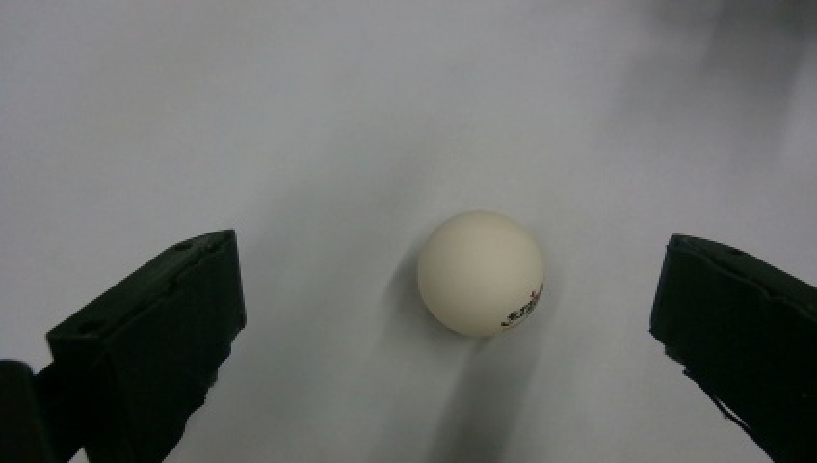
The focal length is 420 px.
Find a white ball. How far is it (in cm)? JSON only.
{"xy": [480, 269], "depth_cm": 11.9}
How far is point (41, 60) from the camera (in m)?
0.203
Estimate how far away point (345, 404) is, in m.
0.139
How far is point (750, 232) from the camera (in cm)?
16.6
